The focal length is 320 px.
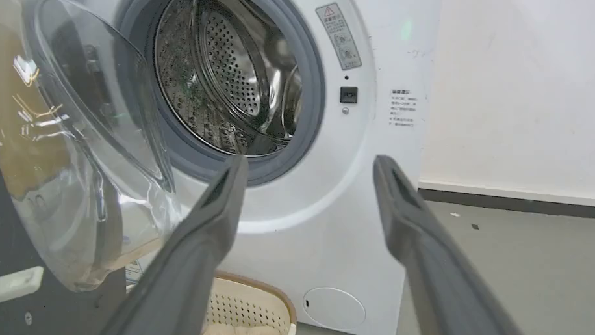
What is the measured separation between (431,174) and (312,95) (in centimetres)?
66.0

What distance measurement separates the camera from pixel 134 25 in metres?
0.45

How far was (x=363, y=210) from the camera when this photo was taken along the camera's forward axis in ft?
1.54

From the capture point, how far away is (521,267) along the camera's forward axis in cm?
75.8

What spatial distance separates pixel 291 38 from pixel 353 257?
345 millimetres

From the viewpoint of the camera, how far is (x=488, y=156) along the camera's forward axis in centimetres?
87.3

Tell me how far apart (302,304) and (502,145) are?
680 millimetres

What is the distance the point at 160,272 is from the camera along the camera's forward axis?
0.07 metres

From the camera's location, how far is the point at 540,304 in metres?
0.67

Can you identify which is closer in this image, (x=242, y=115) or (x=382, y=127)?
(x=382, y=127)

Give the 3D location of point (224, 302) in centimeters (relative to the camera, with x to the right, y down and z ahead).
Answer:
(-13.5, 25.0, 60.6)

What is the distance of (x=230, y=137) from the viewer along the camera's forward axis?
0.84 m

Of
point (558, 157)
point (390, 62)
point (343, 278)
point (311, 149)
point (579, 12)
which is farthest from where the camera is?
point (558, 157)

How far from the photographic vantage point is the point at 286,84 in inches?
31.55

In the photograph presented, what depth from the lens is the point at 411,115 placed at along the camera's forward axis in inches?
15.00

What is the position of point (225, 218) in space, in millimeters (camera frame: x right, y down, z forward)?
(-20, 14, 88)

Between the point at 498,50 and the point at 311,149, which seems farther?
the point at 498,50

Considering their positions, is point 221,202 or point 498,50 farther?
point 498,50

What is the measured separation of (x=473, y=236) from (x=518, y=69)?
0.45m

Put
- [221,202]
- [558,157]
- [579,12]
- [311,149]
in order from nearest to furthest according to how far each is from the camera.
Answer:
[221,202] → [311,149] → [579,12] → [558,157]

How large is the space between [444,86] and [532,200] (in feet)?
1.40

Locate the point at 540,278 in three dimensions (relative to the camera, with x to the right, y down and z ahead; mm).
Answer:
(563, 258, 725)

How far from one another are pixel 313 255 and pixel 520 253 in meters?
0.60
